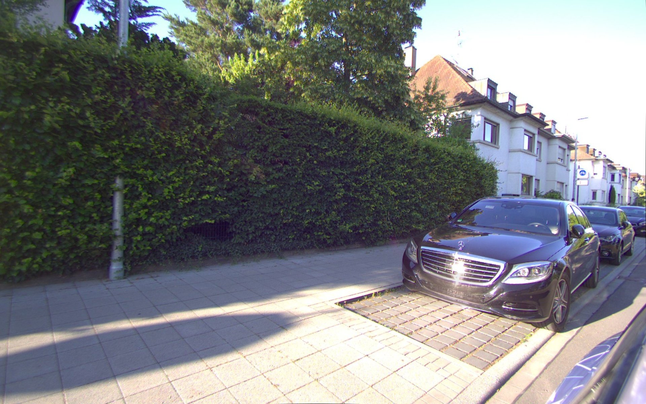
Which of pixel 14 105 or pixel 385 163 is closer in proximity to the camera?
pixel 14 105

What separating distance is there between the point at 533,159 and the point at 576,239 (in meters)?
23.1

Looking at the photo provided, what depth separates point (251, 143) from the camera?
5.91m

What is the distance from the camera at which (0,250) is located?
154 inches

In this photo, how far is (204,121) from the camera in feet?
17.7

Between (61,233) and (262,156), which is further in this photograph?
(262,156)

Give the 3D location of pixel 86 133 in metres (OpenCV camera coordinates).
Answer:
(-3.02, -0.81, 4.33)

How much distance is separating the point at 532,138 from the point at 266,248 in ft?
83.5

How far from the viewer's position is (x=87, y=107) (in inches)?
169

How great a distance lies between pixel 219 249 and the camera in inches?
230

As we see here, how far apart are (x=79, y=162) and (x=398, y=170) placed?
6.70m

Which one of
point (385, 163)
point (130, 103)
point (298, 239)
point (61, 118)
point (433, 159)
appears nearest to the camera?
point (61, 118)

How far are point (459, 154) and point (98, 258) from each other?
10.3 m

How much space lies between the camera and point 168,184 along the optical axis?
4913mm

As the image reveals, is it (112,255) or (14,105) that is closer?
(14,105)

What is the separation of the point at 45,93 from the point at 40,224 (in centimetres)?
152

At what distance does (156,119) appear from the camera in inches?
190

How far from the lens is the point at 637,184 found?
234 ft

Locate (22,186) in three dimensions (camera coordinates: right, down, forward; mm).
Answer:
(-3541, -133, 3985)

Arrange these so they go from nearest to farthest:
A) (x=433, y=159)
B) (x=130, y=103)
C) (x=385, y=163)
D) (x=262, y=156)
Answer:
(x=130, y=103)
(x=262, y=156)
(x=385, y=163)
(x=433, y=159)

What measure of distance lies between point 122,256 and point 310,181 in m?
3.47

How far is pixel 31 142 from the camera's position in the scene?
3.98m

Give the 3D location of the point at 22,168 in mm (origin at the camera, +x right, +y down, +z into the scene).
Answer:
(-3527, -336, 3977)
